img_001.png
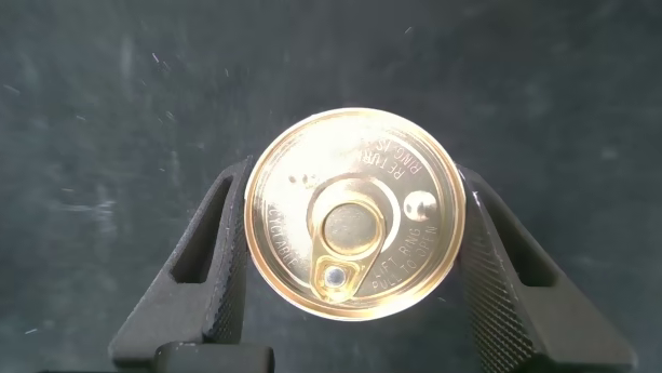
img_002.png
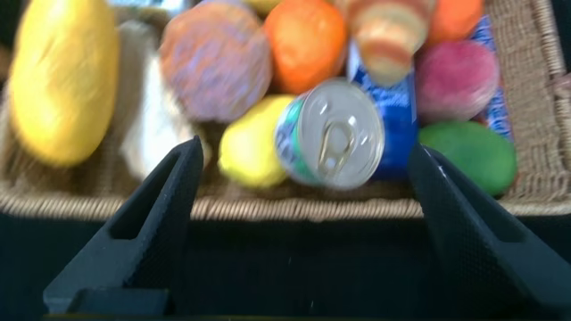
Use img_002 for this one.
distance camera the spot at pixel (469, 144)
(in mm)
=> Estimated at 207 millimeters.
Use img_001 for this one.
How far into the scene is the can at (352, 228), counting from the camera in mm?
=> Approximately 101 millimeters.
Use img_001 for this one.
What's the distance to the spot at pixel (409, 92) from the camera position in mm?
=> Close to 148 millimeters.
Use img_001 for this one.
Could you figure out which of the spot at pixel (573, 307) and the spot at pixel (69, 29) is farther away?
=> The spot at pixel (69, 29) sits farther back.
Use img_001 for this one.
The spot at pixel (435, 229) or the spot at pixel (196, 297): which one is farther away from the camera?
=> Farther: the spot at pixel (435, 229)
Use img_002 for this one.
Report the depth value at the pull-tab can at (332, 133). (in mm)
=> Roughly 163 millimeters.
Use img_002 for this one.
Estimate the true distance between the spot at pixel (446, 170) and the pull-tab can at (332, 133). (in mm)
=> My estimate is 69 millimeters.
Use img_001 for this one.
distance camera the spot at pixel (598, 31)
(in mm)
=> About 144 millimeters from the camera.
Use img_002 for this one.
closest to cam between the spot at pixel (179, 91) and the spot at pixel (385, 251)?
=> The spot at pixel (179, 91).
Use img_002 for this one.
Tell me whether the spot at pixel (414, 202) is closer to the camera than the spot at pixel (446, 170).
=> no
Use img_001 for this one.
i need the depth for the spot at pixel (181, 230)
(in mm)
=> 156 millimeters.
